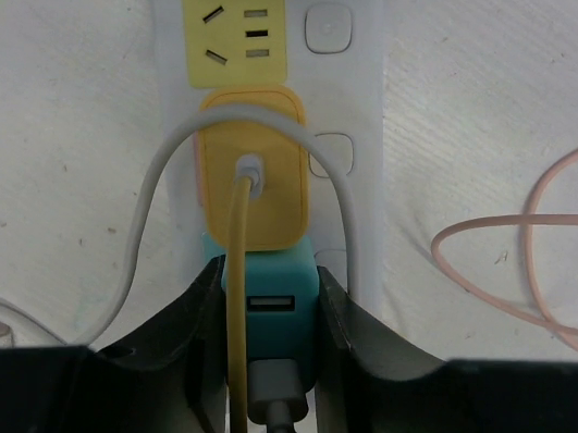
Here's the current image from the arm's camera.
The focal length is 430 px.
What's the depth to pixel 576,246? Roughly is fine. Its depth is about 18 cm.
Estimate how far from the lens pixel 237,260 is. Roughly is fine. Looks like 10 cm.
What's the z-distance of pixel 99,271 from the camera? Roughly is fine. It's 19 cm away.
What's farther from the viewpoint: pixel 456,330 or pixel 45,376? I'd go with pixel 456,330.
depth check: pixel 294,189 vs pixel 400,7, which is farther The farther one is pixel 400,7.
